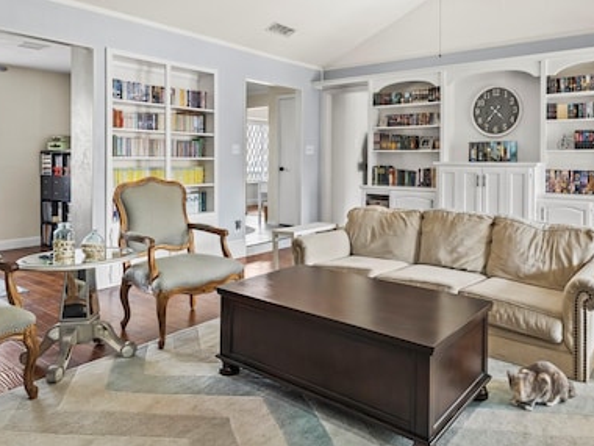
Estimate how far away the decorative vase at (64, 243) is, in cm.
265.2
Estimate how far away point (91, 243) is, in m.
2.707
